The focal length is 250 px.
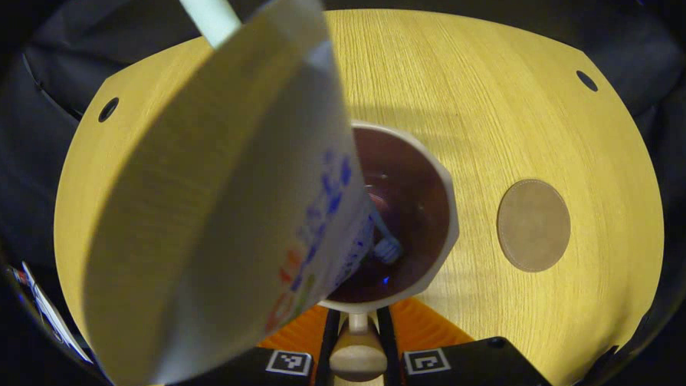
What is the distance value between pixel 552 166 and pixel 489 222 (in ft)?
0.43

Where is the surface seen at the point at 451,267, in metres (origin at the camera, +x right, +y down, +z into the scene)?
(0.097, 0.078, 0.199)

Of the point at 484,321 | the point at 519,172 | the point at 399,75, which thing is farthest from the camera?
the point at 399,75

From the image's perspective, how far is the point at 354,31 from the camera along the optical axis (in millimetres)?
301

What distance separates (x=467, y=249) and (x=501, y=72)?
29.1 cm

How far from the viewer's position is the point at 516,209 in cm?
20.7

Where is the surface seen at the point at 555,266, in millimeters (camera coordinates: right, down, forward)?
(232, 96, 184)

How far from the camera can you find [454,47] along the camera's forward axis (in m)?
0.28

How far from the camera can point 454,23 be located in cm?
28.5

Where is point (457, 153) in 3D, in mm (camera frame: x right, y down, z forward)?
(118, -45, 229)

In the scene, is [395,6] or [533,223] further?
[395,6]

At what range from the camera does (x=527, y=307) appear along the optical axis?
17.6 centimetres

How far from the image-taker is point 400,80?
0.26 meters

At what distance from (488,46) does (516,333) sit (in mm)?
461

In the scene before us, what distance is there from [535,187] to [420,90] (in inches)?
7.30

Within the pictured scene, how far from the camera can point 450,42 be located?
0.922 ft

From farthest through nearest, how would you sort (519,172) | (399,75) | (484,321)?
(399,75) > (519,172) > (484,321)

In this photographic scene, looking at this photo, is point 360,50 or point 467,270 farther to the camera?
point 360,50

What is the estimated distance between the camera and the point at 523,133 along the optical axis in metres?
0.23

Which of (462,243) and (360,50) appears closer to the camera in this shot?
(462,243)

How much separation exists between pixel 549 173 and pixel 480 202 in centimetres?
11.5

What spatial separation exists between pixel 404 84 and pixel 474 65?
0.411ft

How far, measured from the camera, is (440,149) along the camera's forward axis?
232mm
